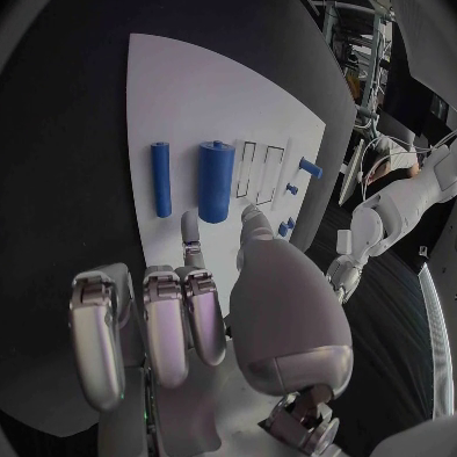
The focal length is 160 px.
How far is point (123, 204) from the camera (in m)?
0.11
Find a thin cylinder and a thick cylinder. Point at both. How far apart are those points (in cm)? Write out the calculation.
Thin cylinder: pixel (161, 180), depth ~ 11.4 cm
Thick cylinder: pixel (215, 181), depth ~ 13.0 cm
Offset across the image ~ 4.2 cm
Depth offset = 13.0 - 11.4 = 1.6 cm
Distance = sqrt(offset across the image**2 + depth offset**2) = sqrt(4.2**2 + 1.6**2) = 4.5 cm
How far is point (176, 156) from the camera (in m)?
0.12
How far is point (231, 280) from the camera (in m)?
0.29
